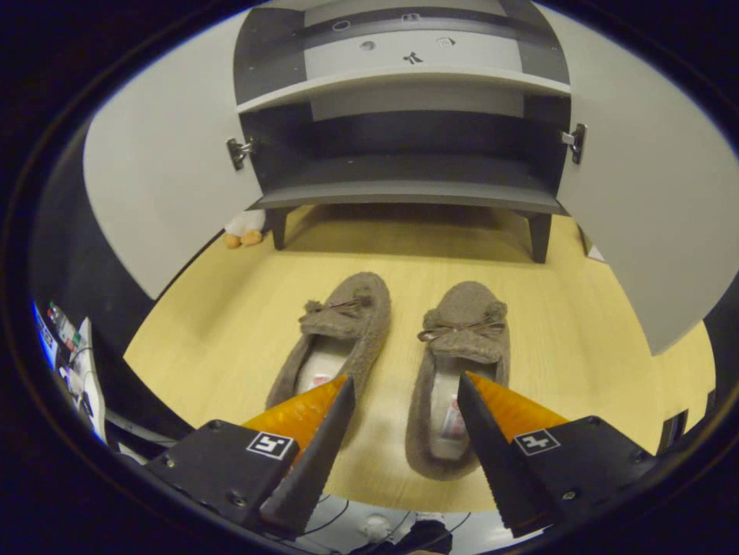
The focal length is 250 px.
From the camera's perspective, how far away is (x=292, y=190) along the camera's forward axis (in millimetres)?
359

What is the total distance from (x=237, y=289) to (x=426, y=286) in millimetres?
312

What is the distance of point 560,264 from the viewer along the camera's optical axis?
1.025 feet

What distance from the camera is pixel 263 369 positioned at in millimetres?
258

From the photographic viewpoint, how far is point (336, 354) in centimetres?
22.7

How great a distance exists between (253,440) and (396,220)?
17.74 inches

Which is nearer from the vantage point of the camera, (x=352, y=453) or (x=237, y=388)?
(x=352, y=453)

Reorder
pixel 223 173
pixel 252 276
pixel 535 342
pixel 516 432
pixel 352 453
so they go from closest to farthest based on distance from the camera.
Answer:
pixel 516 432
pixel 352 453
pixel 535 342
pixel 223 173
pixel 252 276

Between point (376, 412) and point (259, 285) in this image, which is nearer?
point (376, 412)

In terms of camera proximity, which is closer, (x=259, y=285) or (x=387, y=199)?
(x=387, y=199)

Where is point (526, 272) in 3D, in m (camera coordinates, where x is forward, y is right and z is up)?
(0.313, 0.237, 0.010)

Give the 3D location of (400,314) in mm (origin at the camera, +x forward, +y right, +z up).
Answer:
(295, 38, -52)

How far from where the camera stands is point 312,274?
37.7cm

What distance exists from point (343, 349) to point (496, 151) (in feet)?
1.765

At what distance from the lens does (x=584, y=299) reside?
0.254 metres

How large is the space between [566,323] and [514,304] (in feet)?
0.271

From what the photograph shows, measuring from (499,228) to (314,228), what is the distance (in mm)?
367

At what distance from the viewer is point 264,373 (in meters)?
0.254

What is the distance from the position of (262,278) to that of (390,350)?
0.259m

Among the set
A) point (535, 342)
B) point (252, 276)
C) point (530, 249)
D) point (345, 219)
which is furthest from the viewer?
point (345, 219)

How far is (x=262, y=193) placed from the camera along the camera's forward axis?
0.350 metres

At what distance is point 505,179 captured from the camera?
29.9 centimetres

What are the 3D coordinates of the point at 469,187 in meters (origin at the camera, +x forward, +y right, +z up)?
(0.282, 0.128, 0.136)
